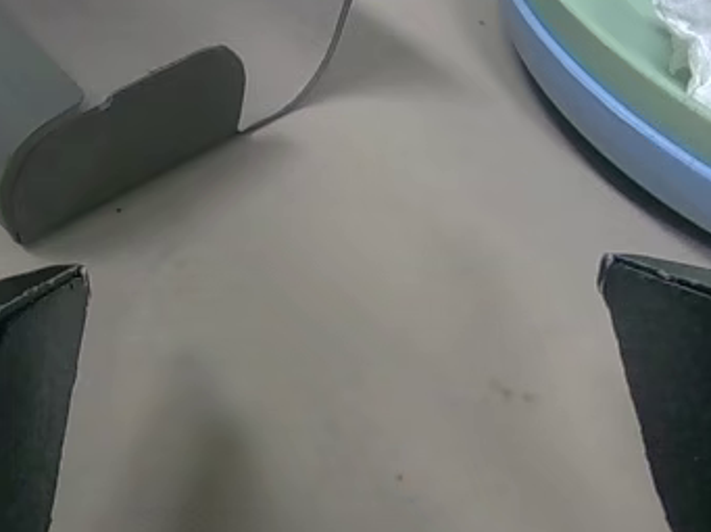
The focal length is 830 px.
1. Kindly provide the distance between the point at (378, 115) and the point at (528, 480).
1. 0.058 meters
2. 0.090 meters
2.
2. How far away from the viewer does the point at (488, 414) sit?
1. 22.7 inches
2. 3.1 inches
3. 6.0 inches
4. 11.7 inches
3.
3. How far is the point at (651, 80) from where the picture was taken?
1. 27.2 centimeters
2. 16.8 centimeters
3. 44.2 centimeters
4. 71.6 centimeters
2.
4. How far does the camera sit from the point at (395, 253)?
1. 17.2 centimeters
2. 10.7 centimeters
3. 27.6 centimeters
1.
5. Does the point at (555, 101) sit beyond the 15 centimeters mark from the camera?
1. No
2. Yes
2.
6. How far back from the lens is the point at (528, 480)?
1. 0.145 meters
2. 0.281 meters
1.
